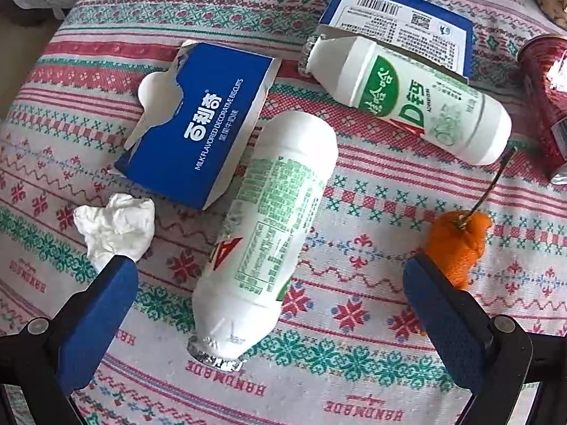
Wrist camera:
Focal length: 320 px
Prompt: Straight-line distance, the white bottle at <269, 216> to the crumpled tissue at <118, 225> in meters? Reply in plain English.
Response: About 0.077 m.

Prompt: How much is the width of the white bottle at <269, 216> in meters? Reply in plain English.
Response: My estimate is 0.033 m.

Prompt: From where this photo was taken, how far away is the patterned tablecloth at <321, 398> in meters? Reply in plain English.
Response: Depth: 0.122 m.

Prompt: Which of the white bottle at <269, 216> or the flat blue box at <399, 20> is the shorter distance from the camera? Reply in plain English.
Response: Going with the white bottle.

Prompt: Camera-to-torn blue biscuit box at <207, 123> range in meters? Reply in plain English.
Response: It's roughly 0.156 m from the lens.

